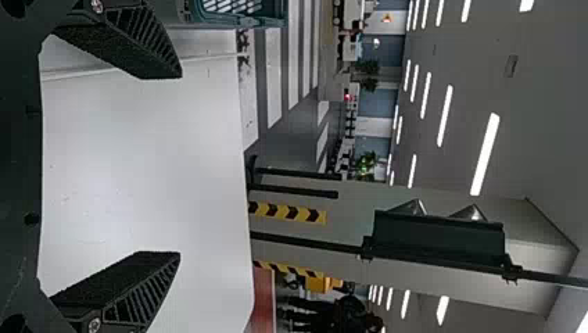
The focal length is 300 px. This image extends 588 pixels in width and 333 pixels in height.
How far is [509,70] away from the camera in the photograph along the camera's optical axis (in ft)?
11.479

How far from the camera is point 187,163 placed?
544 millimetres

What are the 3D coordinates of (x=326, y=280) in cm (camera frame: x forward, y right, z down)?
(513.8, 55.6, 198.5)

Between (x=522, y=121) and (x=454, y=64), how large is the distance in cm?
318.1

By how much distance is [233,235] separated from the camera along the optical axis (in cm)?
77.4

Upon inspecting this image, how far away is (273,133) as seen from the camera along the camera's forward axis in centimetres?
365.7

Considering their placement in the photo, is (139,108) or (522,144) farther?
(522,144)

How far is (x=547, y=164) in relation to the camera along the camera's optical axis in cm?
268.5

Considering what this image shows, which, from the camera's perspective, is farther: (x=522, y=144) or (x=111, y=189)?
(x=522, y=144)

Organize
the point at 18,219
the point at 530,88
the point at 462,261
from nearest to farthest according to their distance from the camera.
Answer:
the point at 18,219 → the point at 462,261 → the point at 530,88

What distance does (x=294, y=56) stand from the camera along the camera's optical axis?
4266 millimetres

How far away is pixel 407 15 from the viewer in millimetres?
13375

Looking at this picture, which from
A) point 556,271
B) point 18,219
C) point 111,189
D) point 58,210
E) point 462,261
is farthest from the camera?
point 556,271

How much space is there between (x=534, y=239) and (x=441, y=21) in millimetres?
6625

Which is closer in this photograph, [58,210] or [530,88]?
[58,210]

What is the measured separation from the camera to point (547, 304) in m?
2.433

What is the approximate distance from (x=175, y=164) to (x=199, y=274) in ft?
0.827

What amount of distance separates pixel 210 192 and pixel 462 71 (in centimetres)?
592.3

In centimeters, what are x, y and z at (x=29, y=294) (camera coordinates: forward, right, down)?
(13.0, -11.5, 5.6)

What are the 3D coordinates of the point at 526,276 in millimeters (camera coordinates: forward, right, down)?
(1582, 1233, 594)

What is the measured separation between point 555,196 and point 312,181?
219.4 centimetres

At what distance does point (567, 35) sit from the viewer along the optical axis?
259.8 cm

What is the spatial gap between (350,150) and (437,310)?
773.8 centimetres
